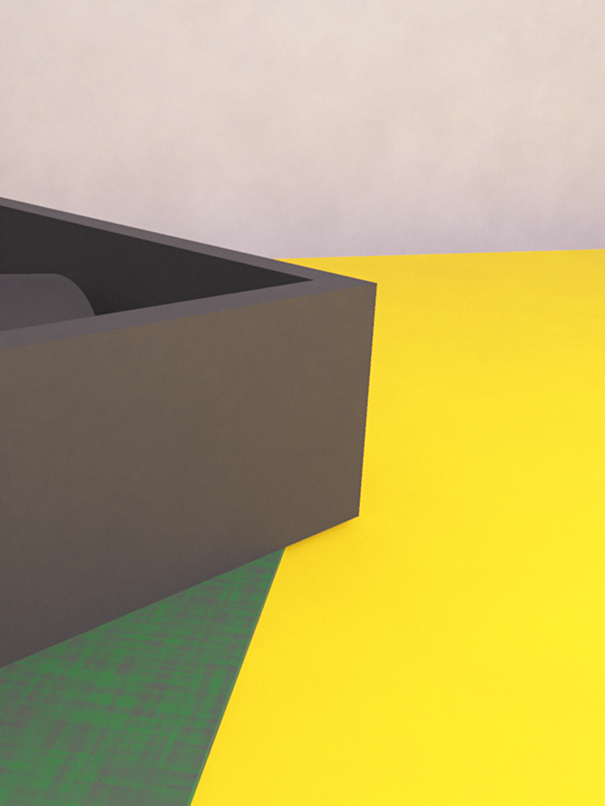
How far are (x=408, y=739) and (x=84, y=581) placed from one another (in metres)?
0.085

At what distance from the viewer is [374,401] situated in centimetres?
44.9

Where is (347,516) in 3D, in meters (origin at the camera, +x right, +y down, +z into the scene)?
(0.014, 0.036, 0.323)

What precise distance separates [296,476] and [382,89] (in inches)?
23.86

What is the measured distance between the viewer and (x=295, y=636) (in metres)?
0.262

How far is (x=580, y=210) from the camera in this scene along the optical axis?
3.138ft

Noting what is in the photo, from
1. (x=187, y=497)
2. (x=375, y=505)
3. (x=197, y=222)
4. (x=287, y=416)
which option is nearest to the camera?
(x=187, y=497)

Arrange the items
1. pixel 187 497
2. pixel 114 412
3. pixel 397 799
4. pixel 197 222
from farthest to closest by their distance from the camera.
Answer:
pixel 197 222
pixel 187 497
pixel 114 412
pixel 397 799

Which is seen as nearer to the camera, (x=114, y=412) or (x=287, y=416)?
(x=114, y=412)

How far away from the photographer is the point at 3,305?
0.326m

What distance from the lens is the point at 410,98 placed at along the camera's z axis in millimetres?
848

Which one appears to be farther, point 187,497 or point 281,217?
point 281,217

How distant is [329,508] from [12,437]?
0.388 ft

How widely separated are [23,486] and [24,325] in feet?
0.364

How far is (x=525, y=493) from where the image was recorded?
35.9 cm

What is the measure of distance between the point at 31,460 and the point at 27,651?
0.155 ft

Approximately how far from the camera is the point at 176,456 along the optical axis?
26.1 centimetres

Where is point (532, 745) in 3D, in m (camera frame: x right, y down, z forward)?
(0.050, 0.074, 0.225)

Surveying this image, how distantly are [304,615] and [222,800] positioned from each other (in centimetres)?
7.5

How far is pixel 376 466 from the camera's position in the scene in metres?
0.376

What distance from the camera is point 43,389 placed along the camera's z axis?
0.226m

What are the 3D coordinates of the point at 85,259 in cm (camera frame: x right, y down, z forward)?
(-7.9, -5.3, 37.8)
